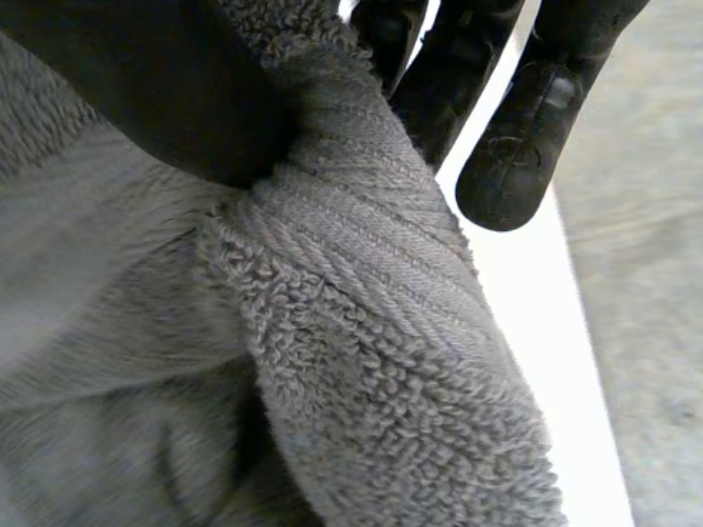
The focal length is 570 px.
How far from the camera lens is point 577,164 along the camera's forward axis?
69.6cm

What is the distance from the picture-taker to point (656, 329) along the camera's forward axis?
0.624 metres

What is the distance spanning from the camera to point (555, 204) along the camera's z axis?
2.312 ft

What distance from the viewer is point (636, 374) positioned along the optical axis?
631mm

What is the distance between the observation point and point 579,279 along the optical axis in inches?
26.77

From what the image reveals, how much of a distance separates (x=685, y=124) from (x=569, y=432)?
1.190 ft

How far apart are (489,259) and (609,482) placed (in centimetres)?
28.4

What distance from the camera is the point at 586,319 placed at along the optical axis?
67.0 cm

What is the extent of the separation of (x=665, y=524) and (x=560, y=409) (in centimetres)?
19.6

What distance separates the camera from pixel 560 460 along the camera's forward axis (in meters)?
0.498

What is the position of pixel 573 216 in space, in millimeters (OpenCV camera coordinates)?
(269, -58, 693)

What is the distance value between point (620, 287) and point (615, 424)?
15.1 centimetres

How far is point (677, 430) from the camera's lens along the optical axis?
1.977 ft

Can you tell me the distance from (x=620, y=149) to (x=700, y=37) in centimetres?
14.3

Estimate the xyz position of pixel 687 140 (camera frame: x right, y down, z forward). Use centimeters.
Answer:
(36.9, -13.5, 62.5)

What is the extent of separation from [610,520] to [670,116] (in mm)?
433

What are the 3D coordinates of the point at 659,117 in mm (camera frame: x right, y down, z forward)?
(349, -166, 644)

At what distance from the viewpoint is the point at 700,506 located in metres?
0.584
